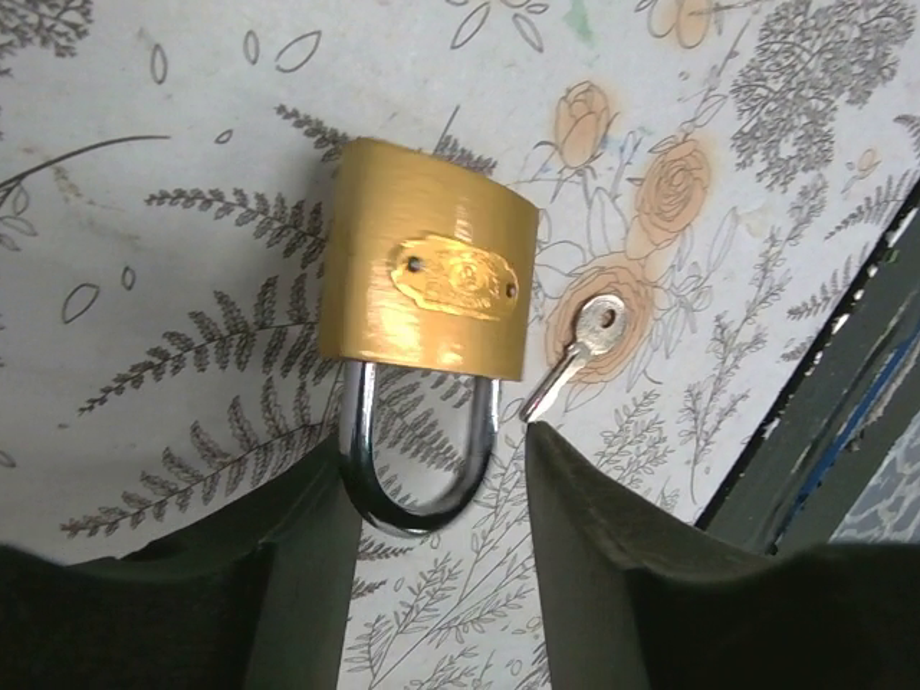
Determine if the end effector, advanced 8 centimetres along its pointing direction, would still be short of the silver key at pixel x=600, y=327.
no

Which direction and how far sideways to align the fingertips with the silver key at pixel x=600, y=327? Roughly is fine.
right: 4 centimetres

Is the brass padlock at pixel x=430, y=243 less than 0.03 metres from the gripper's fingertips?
no

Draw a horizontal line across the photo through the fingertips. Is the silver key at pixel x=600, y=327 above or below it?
above

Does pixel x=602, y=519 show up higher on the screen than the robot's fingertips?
no

